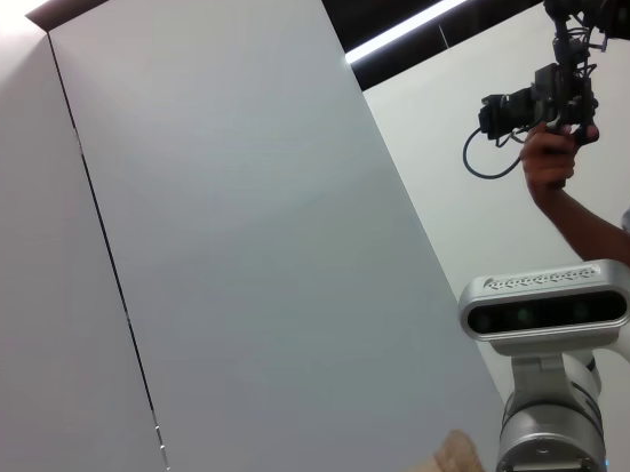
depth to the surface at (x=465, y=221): 274 cm
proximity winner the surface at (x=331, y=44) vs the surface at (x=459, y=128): The surface at (x=331, y=44)
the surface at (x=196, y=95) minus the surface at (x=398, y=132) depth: -198 cm
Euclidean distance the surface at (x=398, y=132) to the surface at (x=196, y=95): 206 cm
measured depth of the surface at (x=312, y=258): 88 cm
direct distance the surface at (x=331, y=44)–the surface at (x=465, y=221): 189 cm
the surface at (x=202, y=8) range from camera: 101 cm
